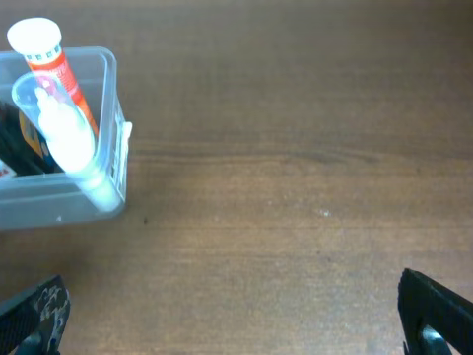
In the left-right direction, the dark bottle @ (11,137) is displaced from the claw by 17.9 cm left.
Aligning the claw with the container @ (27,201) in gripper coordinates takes 15.8 cm left and 5.5 cm down.
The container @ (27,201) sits 22.7 cm from the gripper's fingertips.
